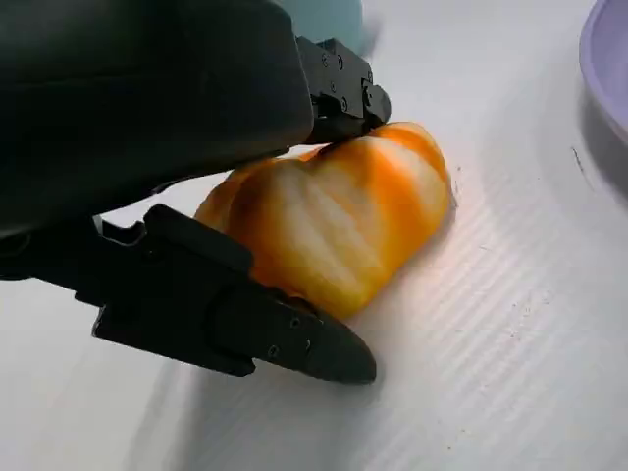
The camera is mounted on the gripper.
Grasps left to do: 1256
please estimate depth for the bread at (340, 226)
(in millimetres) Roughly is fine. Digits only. 126
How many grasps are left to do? There are 1256 grasps left to do.
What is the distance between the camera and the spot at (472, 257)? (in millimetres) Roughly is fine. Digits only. 134
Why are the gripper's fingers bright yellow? They aren't yellow; they're black.
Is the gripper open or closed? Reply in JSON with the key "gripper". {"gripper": "open"}
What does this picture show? A black robot gripper has its fingers around an orange and cream bread-like object on a white surface, with parts of a purple item and a pale teal item at the edges.
